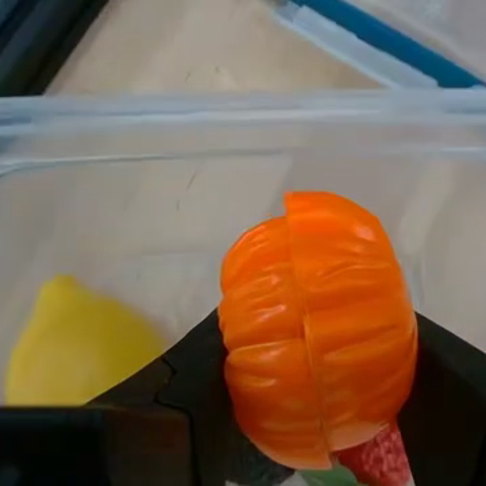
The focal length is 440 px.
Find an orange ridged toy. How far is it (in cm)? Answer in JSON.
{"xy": [320, 336], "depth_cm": 7.2}
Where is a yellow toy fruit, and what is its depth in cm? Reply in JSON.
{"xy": [83, 354], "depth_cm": 11.3}
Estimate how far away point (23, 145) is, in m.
0.104
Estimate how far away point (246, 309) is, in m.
0.079
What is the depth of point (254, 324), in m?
0.078
